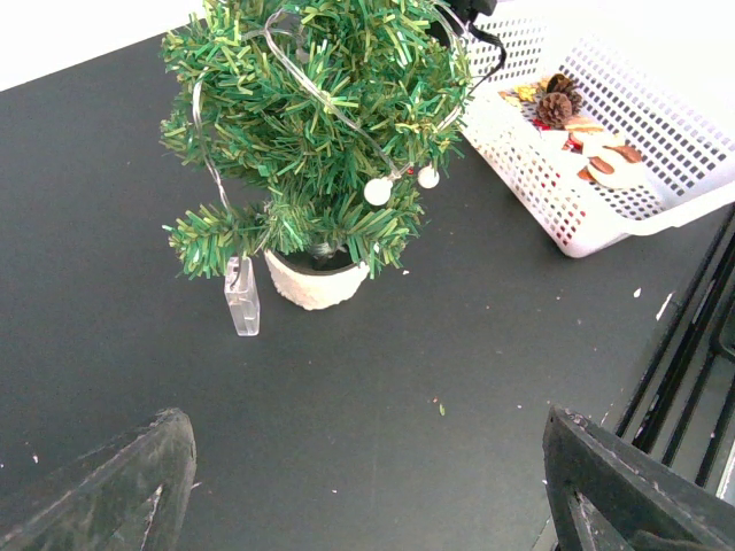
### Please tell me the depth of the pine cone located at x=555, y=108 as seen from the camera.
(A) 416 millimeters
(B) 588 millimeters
(B) 588 millimeters

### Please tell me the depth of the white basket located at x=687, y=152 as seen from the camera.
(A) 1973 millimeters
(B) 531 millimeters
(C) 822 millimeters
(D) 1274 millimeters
(B) 531 millimeters

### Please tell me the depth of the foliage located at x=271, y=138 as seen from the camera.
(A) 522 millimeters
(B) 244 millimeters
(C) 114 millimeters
(B) 244 millimeters

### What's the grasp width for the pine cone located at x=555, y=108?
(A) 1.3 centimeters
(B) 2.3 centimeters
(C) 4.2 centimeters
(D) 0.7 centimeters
(C) 4.2 centimeters

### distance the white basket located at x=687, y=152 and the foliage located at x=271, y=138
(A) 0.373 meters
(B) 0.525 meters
(B) 0.525 meters

